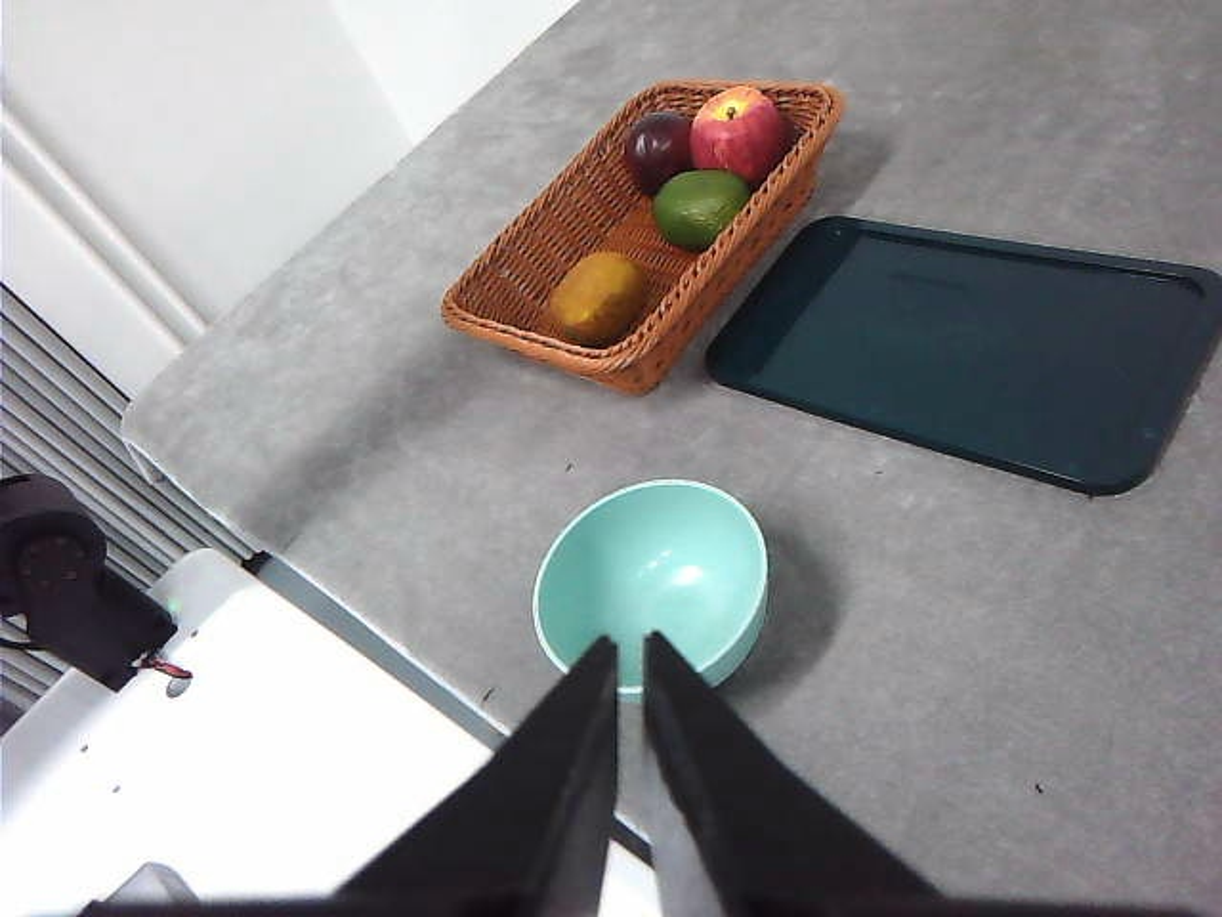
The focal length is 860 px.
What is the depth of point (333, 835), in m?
0.453
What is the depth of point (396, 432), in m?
0.646
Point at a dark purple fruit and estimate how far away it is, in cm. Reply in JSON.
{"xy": [663, 146], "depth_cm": 65.0}
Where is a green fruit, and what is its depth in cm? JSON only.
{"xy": [701, 207], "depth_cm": 59.7}
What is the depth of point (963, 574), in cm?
42.5
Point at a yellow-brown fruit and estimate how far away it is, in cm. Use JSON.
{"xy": [598, 297], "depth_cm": 58.0}
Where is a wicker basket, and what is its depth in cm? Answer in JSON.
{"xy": [554, 232], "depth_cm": 66.7}
